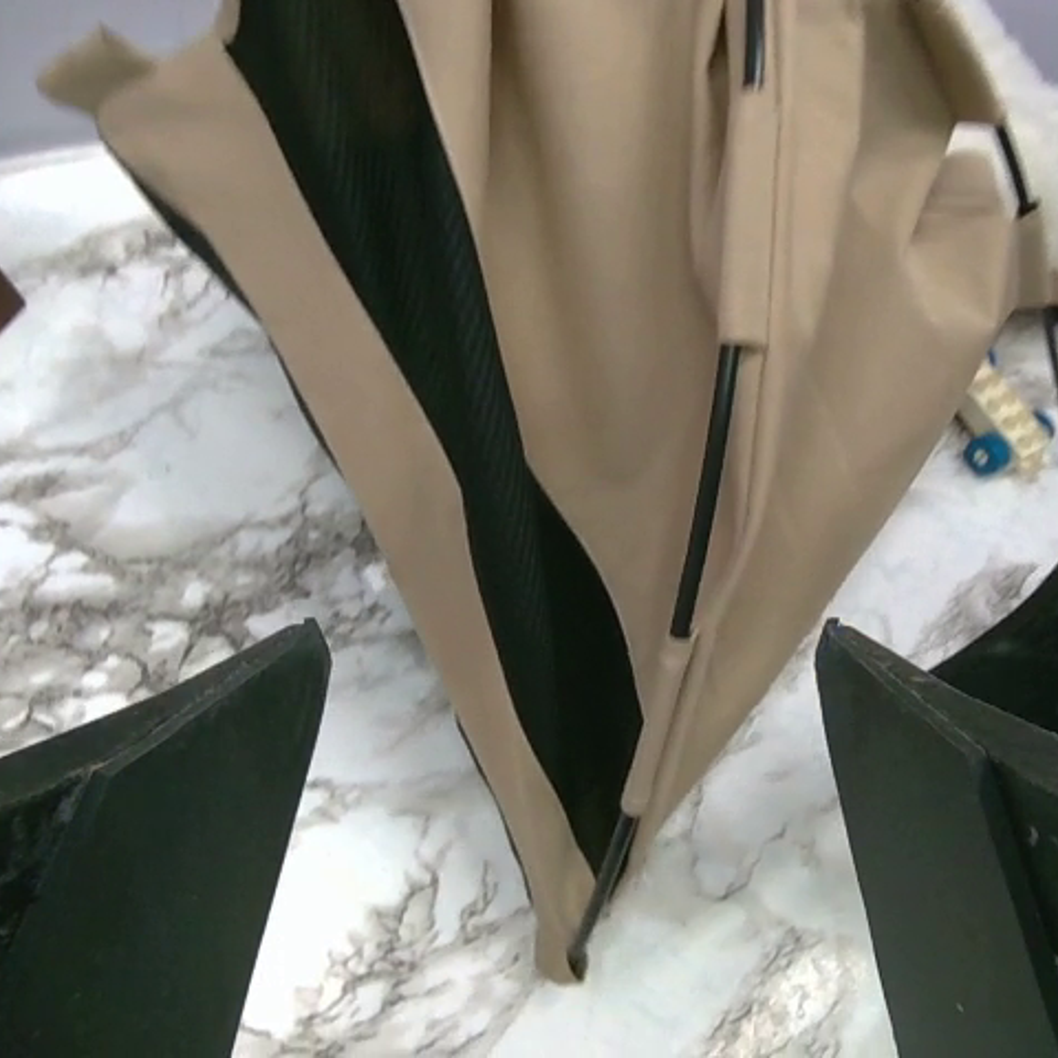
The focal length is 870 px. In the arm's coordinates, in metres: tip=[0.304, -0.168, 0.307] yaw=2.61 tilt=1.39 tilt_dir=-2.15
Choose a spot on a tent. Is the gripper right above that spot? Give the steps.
Tent: at (633, 292)
Where the gripper would land: (457, 884)
Offset right in the image ≈ 0.032 m
Offset up in the image ≈ 0.161 m
Image right, in the arm's axes = (cos(yaw), sin(yaw)) = (cos(2.61), sin(2.61)) = (-0.862, 0.507)
Image up, in the arm's axes = (-sin(yaw), cos(yaw)) = (-0.507, -0.862)
Move = offset right × image right + offset up × image up = 0.032 × (-0.862, 0.507) + 0.161 × (-0.507, -0.862) = (-0.109, -0.123) m
Target = tip + move = (0.304, -0.168) + (-0.109, -0.123) = (0.195, -0.291) m
Length of the move = √((-0.109)² + (-0.123)²) = 0.164 m
Lined up (within 0.02 m)? 0.164 ≥ 0.02, so no
